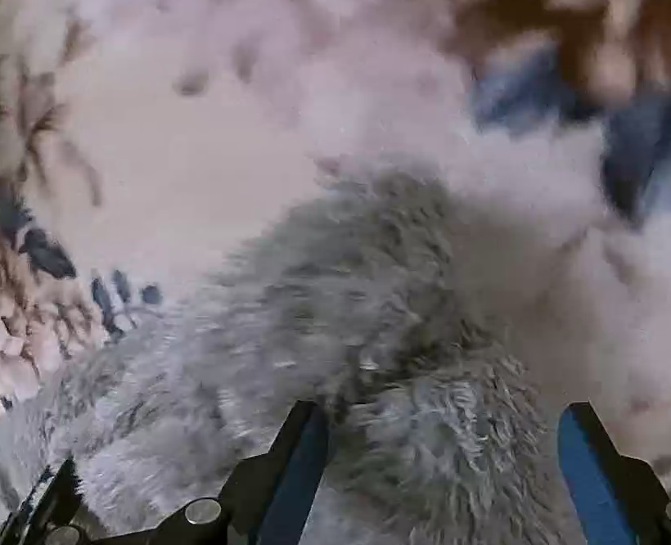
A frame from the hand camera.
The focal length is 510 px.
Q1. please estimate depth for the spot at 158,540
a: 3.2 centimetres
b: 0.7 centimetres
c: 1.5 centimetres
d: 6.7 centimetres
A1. d

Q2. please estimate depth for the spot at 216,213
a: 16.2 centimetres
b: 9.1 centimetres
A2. a

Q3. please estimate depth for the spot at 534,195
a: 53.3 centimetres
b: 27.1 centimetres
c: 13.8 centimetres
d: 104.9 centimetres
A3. c

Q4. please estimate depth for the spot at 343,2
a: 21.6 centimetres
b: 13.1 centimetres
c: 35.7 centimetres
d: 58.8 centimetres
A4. b

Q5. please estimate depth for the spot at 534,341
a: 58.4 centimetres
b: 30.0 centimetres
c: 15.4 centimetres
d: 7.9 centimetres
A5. c

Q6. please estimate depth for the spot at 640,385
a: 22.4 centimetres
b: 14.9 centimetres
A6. b

